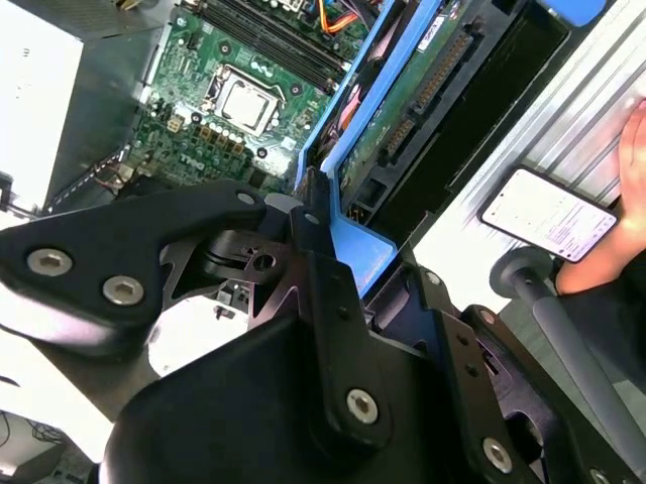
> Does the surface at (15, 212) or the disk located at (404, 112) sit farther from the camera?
surface at (15, 212)
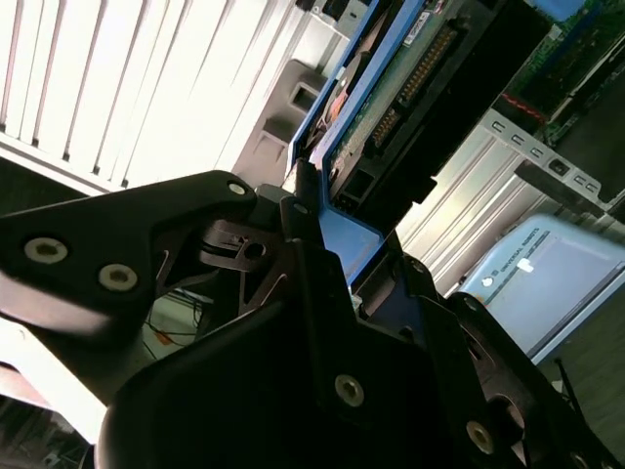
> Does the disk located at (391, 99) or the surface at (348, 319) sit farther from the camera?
disk located at (391, 99)
